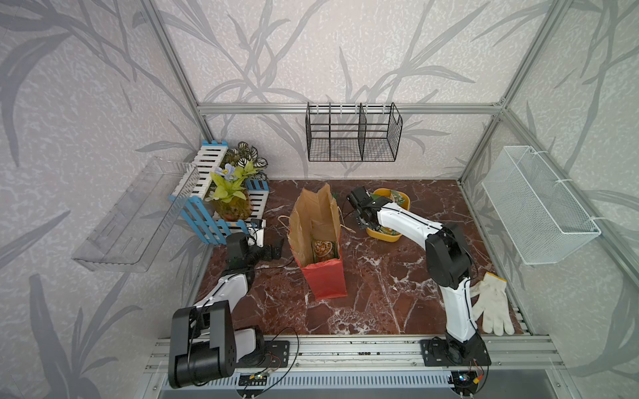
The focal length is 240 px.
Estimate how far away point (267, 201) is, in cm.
115.0
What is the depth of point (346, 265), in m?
0.942
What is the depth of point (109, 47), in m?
0.617
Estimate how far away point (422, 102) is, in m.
0.975
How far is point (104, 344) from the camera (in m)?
0.605
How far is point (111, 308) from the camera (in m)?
0.625
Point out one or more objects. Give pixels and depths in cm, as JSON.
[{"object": "red paper bag", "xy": [316, 227], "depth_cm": 102.0}, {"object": "green soup packet front", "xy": [323, 250], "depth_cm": 95.9}, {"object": "glass vase with plants", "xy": [241, 161], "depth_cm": 89.9}, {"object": "aluminium front rail", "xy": [295, 353], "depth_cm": 75.7}, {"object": "black wire basket", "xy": [334, 132], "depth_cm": 107.8}, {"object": "clear acrylic shelf", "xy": [131, 234], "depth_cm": 68.5}]
